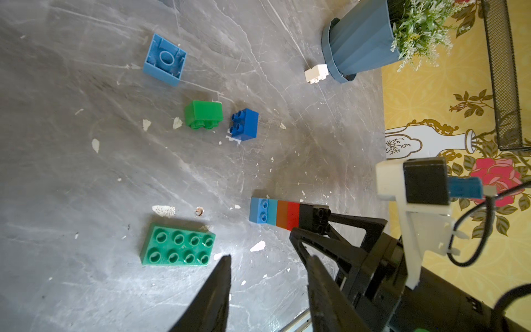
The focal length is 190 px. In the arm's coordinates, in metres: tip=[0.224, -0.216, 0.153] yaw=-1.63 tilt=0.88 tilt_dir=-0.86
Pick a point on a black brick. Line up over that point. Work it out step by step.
Black brick: at (306, 214)
Going straight down, the gripper lands at: (180, 221)
Gap right in the picture ≈ 0.111 m
Gap up in the picture ≈ 0.006 m
Picture right, in the arm's axes = (cos(yaw), sin(yaw)) = (cos(-1.63), sin(-1.63)) = (-0.059, -0.998)
Picture up, in the arm's axes = (-sin(yaw), cos(yaw)) = (0.998, -0.059)
Move = gap right * picture right + gap up * picture up = 0.111 * (-0.059, -0.998) + 0.006 * (0.998, -0.059) = (-0.001, -0.111) m
New position = tip + move = (0.224, -0.216) + (-0.001, -0.111) = (0.223, -0.327) m
Length of the move = sqrt((-0.001)^2 + (-0.111)^2) = 0.111 m
Lined up before the move (within 0.02 m)? 0.111 >= 0.02, so no
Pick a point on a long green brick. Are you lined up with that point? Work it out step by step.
Long green brick: at (177, 244)
Going straight down, the gripper lands at: (180, 221)
Gap right in the picture ≈ -0.009 m
Gap up in the picture ≈ -0.016 m
Picture right, in the arm's axes = (cos(yaw), sin(yaw)) = (cos(-1.63), sin(-1.63)) = (-0.059, -0.998)
Picture up, in the arm's axes = (-sin(yaw), cos(yaw)) = (0.998, -0.059)
Move = gap right * picture right + gap up * picture up = -0.009 * (-0.059, -0.998) + (-0.016) * (0.998, -0.059) = (-0.015, 0.010) m
New position = tip + move = (0.224, -0.216) + (-0.015, 0.010) = (0.209, -0.206) m
Length of the move = sqrt((-0.015)^2 + 0.010^2) = 0.018 m
Lined up (within 0.02 m)? 0.018 < 0.02, so yes
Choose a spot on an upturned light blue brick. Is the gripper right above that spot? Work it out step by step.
Upturned light blue brick: at (164, 59)
Going straight down, the gripper lands at: (180, 221)
Gap right in the picture ≈ -0.026 m
Gap up in the picture ≈ 0.157 m
Picture right, in the arm's axes = (cos(yaw), sin(yaw)) = (cos(-1.63), sin(-1.63)) = (-0.059, -0.998)
Picture up, in the arm's axes = (-sin(yaw), cos(yaw)) = (0.998, -0.059)
Move = gap right * picture right + gap up * picture up = -0.026 * (-0.059, -0.998) + 0.157 * (0.998, -0.059) = (0.158, 0.017) m
New position = tip + move = (0.224, -0.216) + (0.158, 0.017) = (0.382, -0.199) m
Length of the move = sqrt(0.158^2 + 0.017^2) = 0.159 m
Lined up (within 0.02 m)? 0.159 >= 0.02, so no
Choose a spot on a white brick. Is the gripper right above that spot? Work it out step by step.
White brick: at (316, 73)
Going straight down, the gripper lands at: (180, 221)
Gap right in the picture ≈ 0.223 m
Gap up in the picture ≈ 0.228 m
Picture right, in the arm's axes = (cos(yaw), sin(yaw)) = (cos(-1.63), sin(-1.63)) = (-0.059, -0.998)
Picture up, in the arm's axes = (-sin(yaw), cos(yaw)) = (0.998, -0.059)
Move = gap right * picture right + gap up * picture up = 0.223 * (-0.059, -0.998) + 0.228 * (0.998, -0.059) = (0.214, -0.236) m
New position = tip + move = (0.224, -0.216) + (0.214, -0.236) = (0.438, -0.452) m
Length of the move = sqrt(0.214^2 + (-0.236)^2) = 0.319 m
Lined up (within 0.02 m)? 0.319 >= 0.02, so no
